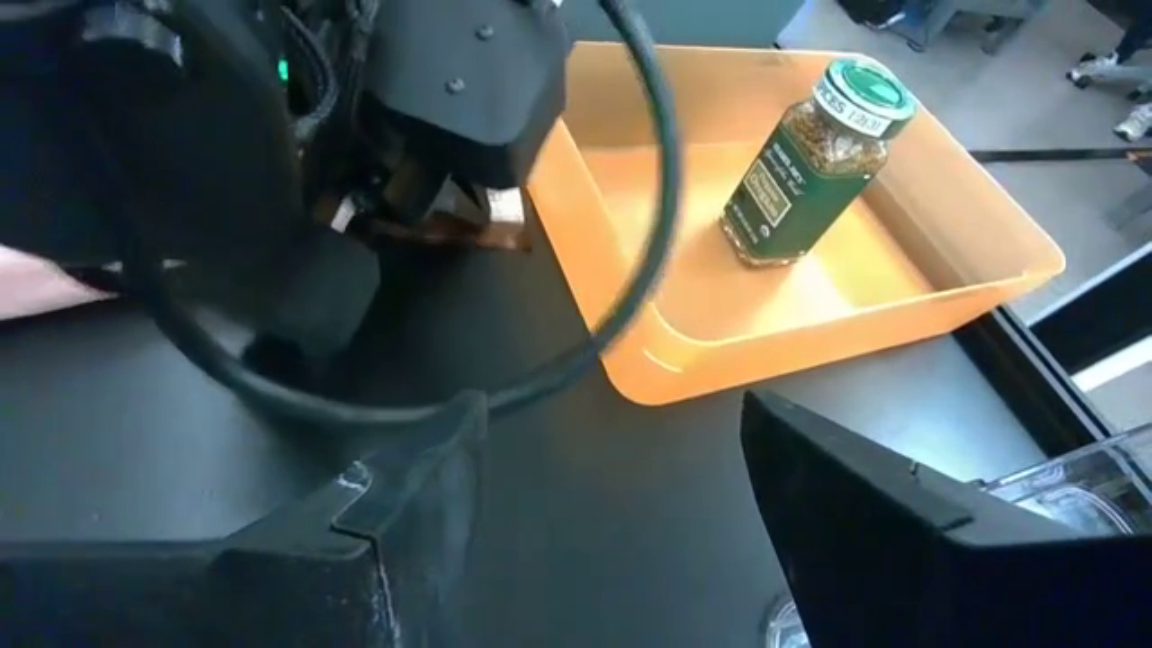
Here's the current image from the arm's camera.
Input: narrower than 30 mm, the green-capped jar? True or false?
Output: False.
Input: Which is at a greater distance from the camera, the green-capped jar or the orange bin?
Output: orange bin
